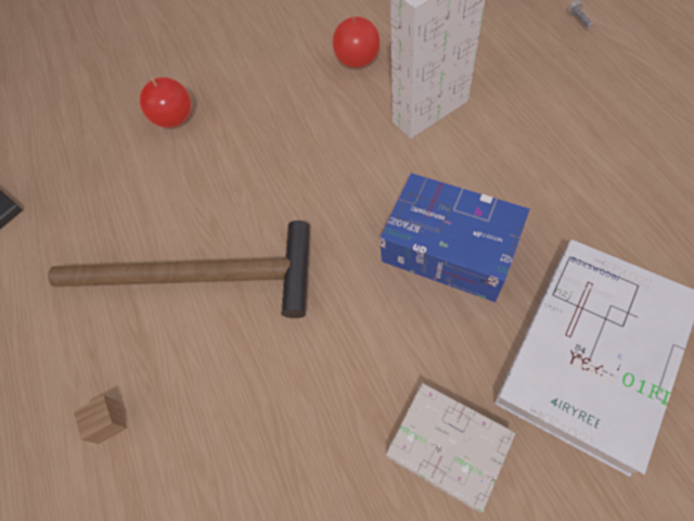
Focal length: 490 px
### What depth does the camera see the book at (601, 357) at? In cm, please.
roughly 46.2 cm

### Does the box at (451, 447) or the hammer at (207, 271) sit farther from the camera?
the hammer

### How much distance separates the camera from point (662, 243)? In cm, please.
roughly 54.1 cm

